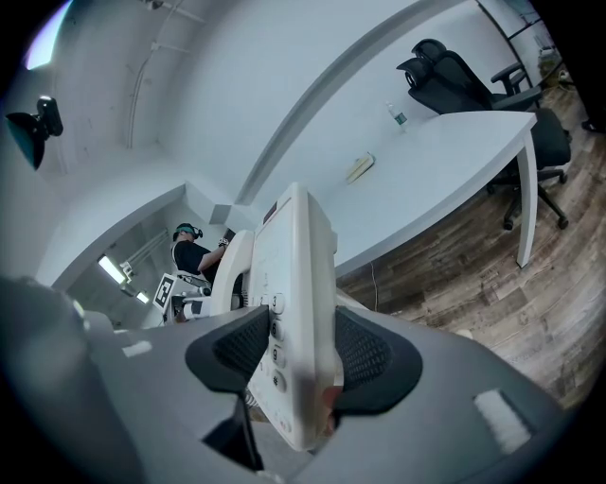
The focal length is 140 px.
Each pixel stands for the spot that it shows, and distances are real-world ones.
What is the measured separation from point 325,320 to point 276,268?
0.056m

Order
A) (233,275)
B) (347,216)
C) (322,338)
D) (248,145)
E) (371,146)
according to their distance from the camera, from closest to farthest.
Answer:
(322,338)
(233,275)
(347,216)
(371,146)
(248,145)

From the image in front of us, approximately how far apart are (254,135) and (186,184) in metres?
1.117

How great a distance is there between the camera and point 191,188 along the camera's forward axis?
1.471 metres

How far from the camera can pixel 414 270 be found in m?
0.889

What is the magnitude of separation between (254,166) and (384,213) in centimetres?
138.1

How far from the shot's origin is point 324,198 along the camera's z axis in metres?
1.292

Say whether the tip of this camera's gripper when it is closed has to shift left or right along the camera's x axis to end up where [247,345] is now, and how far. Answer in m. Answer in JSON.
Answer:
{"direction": "left", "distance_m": 0.030}

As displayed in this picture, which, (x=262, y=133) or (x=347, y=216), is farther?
(x=262, y=133)

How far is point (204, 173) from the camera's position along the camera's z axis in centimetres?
152.0

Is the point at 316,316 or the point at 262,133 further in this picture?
the point at 262,133

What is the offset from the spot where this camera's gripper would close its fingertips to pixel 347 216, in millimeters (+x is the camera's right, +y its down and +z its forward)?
(210, -155, 525)

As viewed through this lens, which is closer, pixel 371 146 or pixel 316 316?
pixel 316 316

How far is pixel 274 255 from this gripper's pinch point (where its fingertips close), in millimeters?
46

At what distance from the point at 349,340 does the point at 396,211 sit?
41.3 centimetres

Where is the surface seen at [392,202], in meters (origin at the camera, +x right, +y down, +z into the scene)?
(0.293, -0.121, 0.421)

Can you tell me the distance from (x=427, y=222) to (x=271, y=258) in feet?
1.290

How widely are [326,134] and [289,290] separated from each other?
4.702 ft

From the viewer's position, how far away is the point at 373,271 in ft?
3.978

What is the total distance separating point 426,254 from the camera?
87.3 cm

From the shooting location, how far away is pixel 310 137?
3.832 ft

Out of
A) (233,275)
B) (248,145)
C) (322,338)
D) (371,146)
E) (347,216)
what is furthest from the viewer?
(248,145)

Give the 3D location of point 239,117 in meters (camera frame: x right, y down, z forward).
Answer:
(-0.618, -1.172, 1.063)

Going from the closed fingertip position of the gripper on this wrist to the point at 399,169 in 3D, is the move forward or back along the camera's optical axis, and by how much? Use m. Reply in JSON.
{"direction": "forward", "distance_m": 0.405}

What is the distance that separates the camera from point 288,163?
1361 millimetres

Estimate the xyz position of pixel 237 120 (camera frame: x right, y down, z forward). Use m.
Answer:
(-0.642, -1.155, 1.081)

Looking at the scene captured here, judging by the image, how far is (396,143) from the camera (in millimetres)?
708
